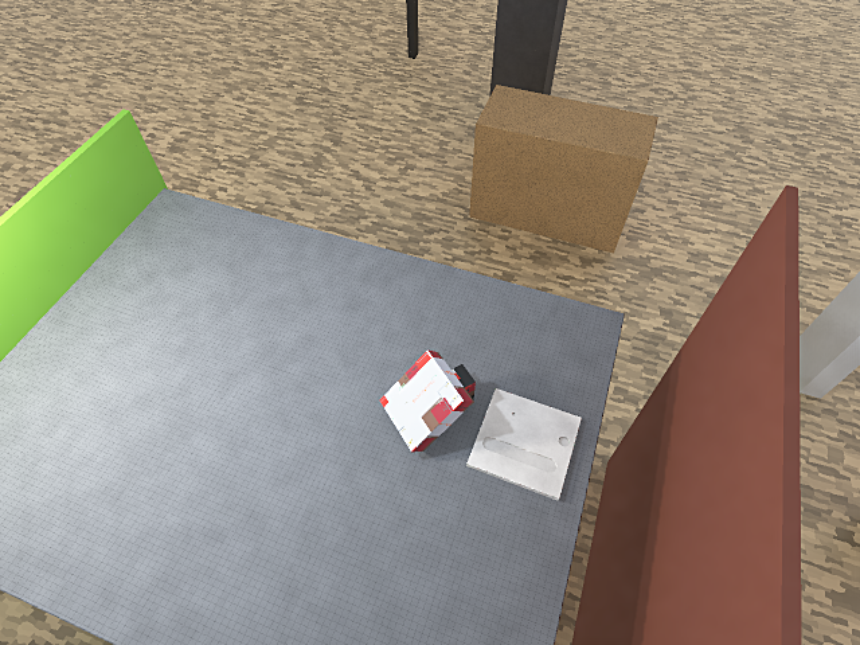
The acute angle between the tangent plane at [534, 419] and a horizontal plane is 0 degrees.
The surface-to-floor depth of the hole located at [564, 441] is 7 millimetres.
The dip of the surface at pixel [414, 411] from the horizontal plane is 40 degrees.
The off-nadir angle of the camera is 36 degrees.
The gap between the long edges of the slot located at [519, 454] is 31 millimetres.
